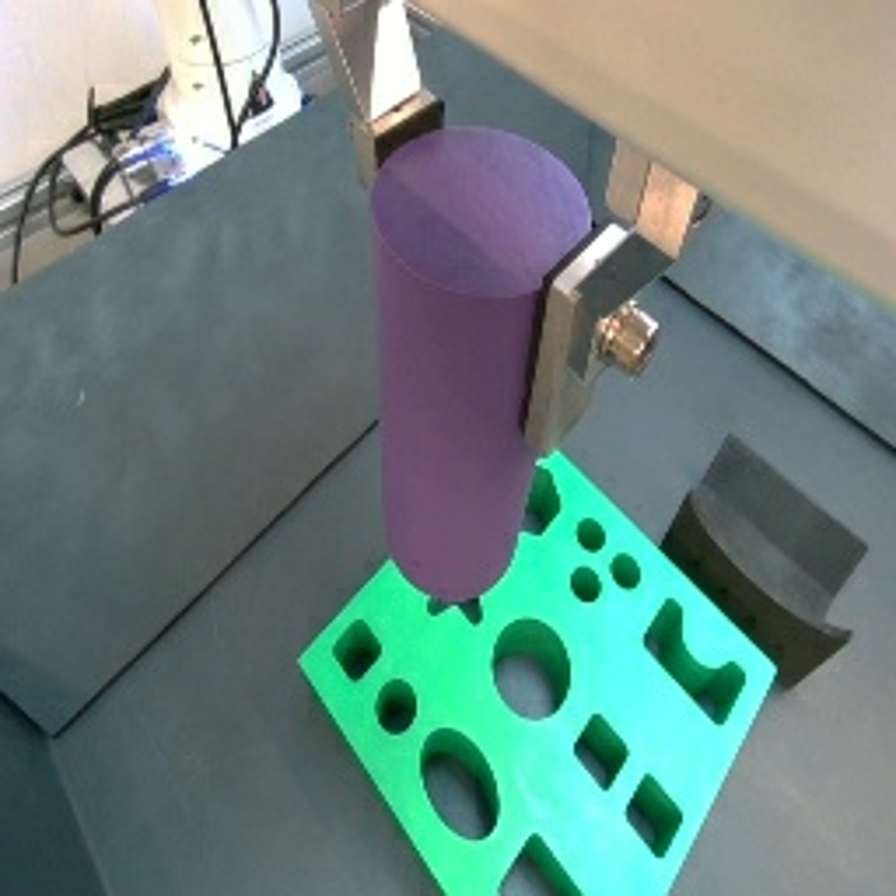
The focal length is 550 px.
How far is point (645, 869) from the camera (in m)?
0.314
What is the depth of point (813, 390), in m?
0.548
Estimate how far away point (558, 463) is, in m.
0.443
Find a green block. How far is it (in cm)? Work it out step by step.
Location: (659, 694)
Edges: (415, 839), (679, 574)
Size in the image = sqrt((679 - 415)**2 + (839 - 574)**2) = 374 px
Physical size ~ 22.9 cm
Distance from the camera = focal length * physical size / size in the image = 550 * 22.9 / 374 = 33.7 cm
